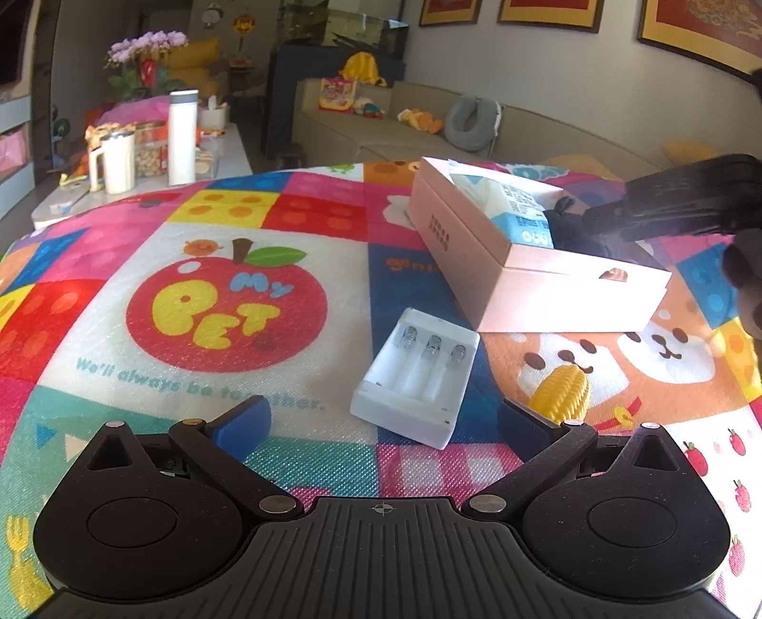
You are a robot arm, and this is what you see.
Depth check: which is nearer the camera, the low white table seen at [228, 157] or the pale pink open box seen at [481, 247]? pale pink open box
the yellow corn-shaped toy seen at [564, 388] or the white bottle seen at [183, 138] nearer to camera yellow corn-shaped toy
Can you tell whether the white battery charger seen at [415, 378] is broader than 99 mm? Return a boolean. false
